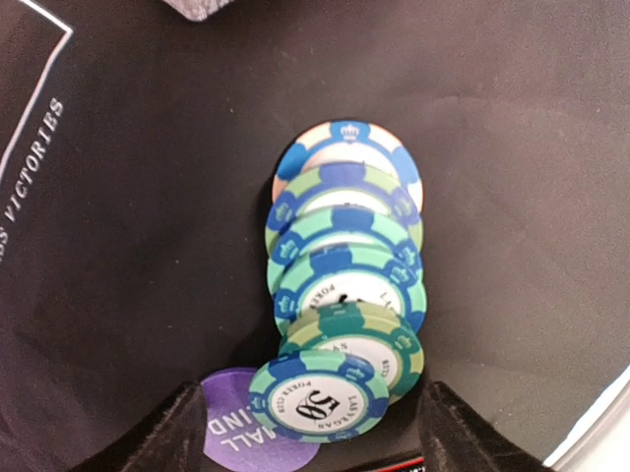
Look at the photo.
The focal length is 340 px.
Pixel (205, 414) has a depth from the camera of 9cm.
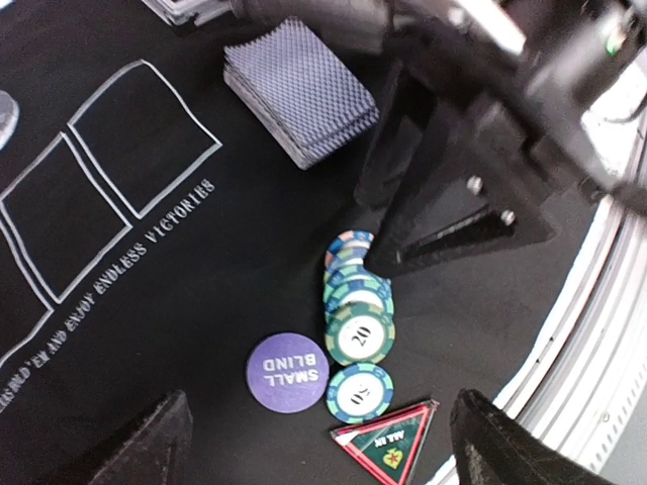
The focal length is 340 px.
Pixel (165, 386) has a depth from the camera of 17cm.
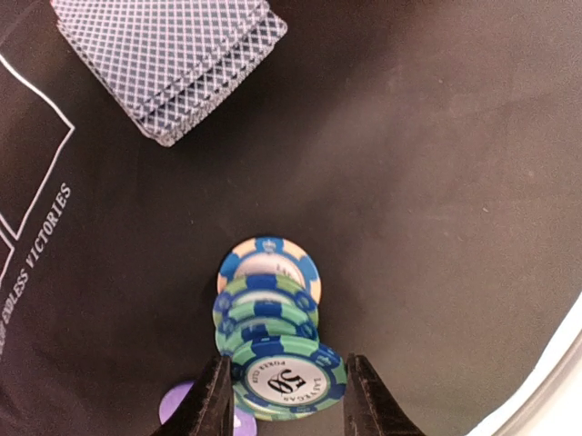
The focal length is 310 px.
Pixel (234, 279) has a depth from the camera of 11cm.
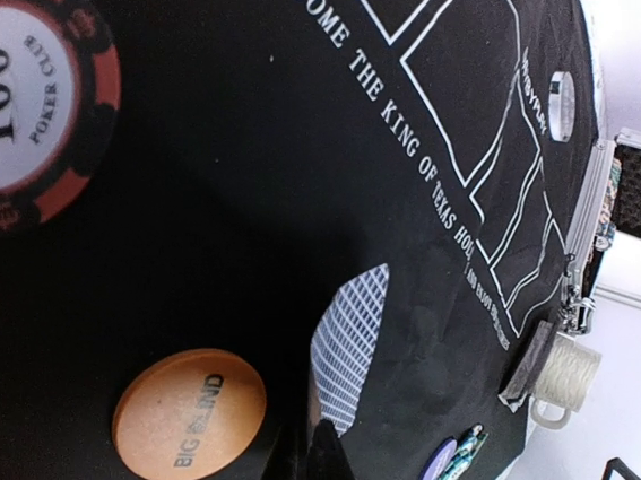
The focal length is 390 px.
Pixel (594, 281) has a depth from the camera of 50cm.
